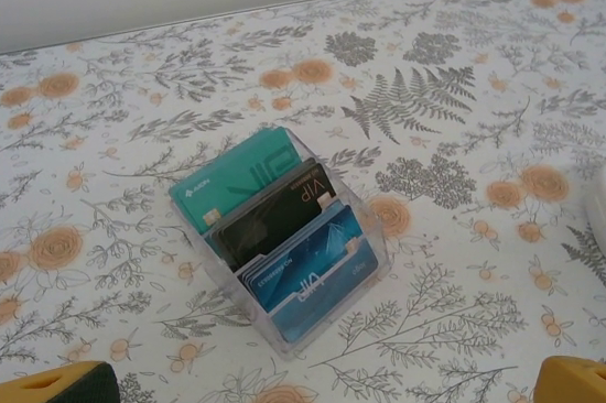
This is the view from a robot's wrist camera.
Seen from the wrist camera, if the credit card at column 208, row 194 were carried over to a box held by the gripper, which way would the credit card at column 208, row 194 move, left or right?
right
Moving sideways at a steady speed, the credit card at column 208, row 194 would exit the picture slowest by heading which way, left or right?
right
